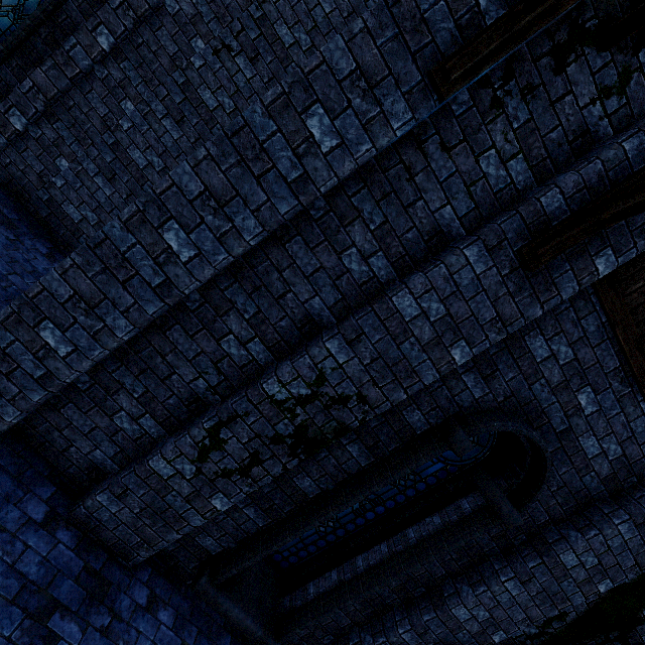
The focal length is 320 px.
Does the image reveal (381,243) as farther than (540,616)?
No

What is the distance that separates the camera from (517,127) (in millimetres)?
2844

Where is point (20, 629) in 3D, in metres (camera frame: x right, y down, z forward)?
(-2.56, 2.60, 2.73)

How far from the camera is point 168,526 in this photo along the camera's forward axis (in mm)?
3572

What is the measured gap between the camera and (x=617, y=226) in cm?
282

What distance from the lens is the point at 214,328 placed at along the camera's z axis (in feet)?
10.7

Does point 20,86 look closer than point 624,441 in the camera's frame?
No

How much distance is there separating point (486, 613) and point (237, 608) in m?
3.15

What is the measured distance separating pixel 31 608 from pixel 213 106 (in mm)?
6624

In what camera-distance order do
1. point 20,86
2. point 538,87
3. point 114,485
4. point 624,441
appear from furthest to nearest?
point 20,86 > point 624,441 > point 114,485 > point 538,87

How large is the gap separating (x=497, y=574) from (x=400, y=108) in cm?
531

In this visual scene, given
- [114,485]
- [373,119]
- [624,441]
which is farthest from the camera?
[624,441]

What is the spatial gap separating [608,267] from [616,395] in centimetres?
165

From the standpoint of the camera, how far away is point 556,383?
3.55 metres

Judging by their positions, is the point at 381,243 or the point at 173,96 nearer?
the point at 381,243

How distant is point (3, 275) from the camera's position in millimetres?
4535

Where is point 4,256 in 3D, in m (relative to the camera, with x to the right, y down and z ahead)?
(-4.66, -0.97, 4.73)

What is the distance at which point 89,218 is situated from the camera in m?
5.73

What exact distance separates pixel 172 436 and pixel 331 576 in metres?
2.92

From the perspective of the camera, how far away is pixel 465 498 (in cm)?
410

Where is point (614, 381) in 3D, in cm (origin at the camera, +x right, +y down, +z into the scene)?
(323, 65, 357)

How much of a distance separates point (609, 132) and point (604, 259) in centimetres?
113

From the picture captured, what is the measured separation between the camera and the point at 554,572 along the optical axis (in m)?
3.96
